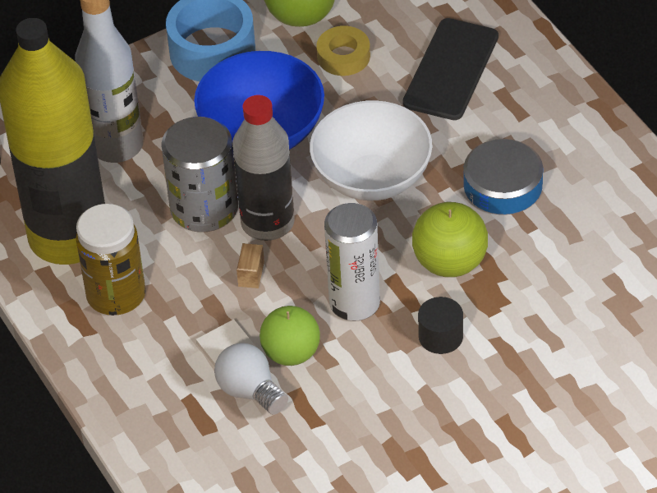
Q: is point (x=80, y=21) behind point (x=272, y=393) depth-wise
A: Yep.
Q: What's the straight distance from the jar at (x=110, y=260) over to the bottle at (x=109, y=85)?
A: Roughly 0.22 metres.
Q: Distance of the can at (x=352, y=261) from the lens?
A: Roughly 2.61 metres.
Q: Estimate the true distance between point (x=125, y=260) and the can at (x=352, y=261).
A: Roughly 0.23 metres.
